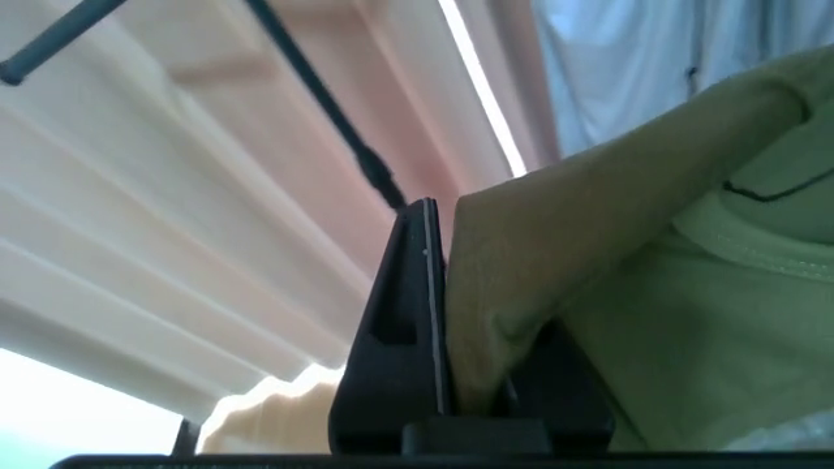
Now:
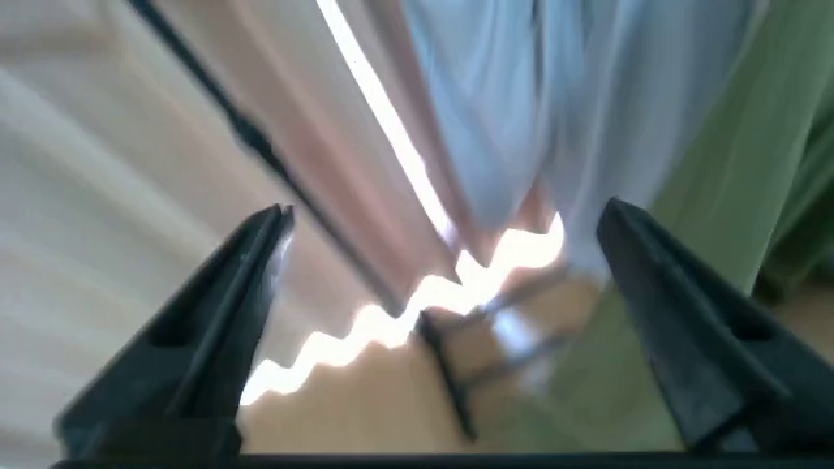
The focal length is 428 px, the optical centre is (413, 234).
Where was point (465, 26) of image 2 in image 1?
[607, 68]
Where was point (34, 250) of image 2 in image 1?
[190, 237]
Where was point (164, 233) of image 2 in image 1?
[290, 235]
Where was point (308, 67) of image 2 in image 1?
[435, 98]
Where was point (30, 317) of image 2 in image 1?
[183, 287]
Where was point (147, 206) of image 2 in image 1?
[279, 211]
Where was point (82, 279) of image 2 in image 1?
[222, 264]
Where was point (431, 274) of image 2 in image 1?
hidden
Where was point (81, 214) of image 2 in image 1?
[227, 212]
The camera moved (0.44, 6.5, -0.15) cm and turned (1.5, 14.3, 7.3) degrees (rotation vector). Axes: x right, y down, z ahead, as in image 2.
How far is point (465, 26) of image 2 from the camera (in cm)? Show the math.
Same point in image 1: (607, 68)
Lens distortion: small
With the camera's turn undone = (607, 68) rotated by (-1.5, -14.3, -7.3) degrees = (469, 77)
Shift in y = 77 − 26 = 51 px
Pixels from centre = 77 − 234 = -157 px
Depth = (focal length × move down − pixels from centre × move ahead) / shift = (428 × 6.5 − (-157) × (-0.15)) / 51 = (2782 − 23.55) / 51 = 2758.45 / 51 = 54.1 cm
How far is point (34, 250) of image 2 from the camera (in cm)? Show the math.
Same point in image 1: (190, 237)
Lens distortion: small
With the camera's turn undone = (190, 237) rotated by (-1.5, -14.3, -7.3) degrees = (33, 291)
Shift in y = 291 − 250 = 41 px
Pixels from centre = 291 − 234 = 57 px
Depth = (focal length × move down − pixels from centre × move ahead) / shift = (428 × 6.5 − 57 × (-0.15)) / 41 = (2782 − (-8.55)) / 41 = 2790.55 / 41 = 68.1 cm
